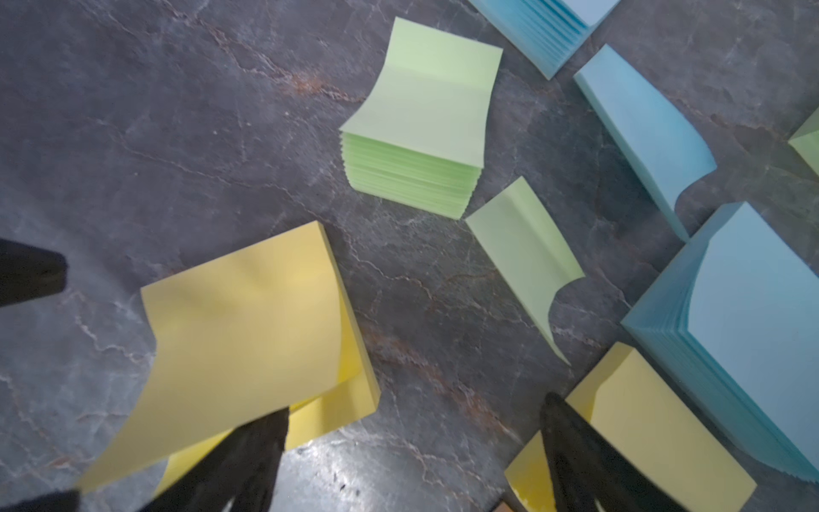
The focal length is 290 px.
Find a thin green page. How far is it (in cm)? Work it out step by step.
Position in the image: (513, 226)
Opposite edges: (513, 292), (572, 252)
Size in the image = sqrt((572 - 513)^2 + (292 - 252)^2) = 71 px
Real size: about 3.3 cm
Distance from the camera = focal length * real size / size in the image = 290 * 3.3 / 71 = 13.5 cm
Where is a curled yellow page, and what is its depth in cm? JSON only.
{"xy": [621, 399], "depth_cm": 12.0}
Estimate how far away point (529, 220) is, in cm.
13.4
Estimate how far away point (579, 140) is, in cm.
14.2
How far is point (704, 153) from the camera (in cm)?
13.3
